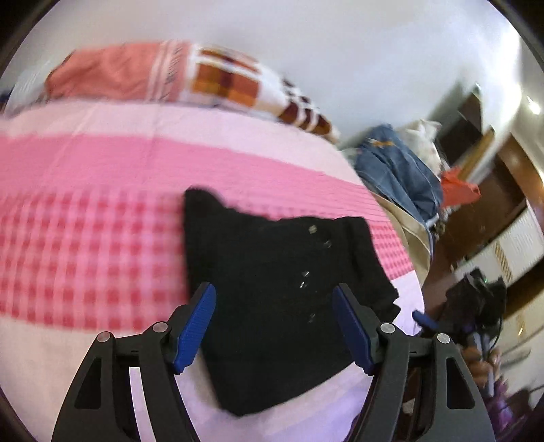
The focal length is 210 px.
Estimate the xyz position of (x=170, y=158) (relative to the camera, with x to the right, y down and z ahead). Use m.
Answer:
(-0.155, -0.109, 0.281)

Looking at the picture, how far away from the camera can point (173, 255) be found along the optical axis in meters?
0.21

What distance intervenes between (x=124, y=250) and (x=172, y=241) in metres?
0.06

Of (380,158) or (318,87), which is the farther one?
(380,158)

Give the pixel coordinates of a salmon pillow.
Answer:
[112, 71]

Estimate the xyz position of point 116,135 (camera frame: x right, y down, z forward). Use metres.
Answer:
(-0.254, -0.153, 0.247)

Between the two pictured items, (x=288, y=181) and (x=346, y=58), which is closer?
(x=288, y=181)

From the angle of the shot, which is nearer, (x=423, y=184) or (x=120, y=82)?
(x=120, y=82)

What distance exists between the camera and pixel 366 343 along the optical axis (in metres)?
0.07

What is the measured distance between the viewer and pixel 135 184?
22.5 cm

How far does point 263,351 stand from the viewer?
0.18 metres

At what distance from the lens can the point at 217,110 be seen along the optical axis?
1.413 feet

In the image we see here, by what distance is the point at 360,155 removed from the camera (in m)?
0.85

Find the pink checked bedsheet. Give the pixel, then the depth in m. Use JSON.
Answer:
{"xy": [102, 211], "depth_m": 0.183}

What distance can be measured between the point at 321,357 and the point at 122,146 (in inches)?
15.80

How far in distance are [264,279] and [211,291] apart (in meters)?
0.12

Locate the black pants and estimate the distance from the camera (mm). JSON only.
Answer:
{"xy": [272, 272], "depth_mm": 242}

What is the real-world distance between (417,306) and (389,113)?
2.898ft

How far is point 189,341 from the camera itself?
75 mm

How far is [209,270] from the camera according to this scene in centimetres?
20.3

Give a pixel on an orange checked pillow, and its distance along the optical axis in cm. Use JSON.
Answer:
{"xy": [231, 82], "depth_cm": 38.7}
